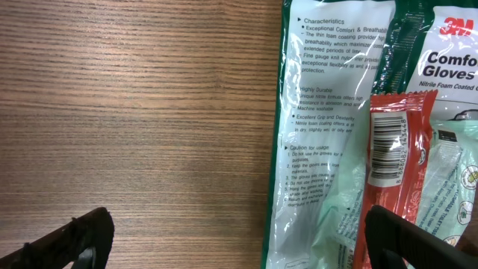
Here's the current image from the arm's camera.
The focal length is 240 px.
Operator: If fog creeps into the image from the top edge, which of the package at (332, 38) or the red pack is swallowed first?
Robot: the package
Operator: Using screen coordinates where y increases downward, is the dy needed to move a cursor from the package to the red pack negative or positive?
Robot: positive
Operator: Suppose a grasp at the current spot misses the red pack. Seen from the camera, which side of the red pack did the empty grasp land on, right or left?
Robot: left
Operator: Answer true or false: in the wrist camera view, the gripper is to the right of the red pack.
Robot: false
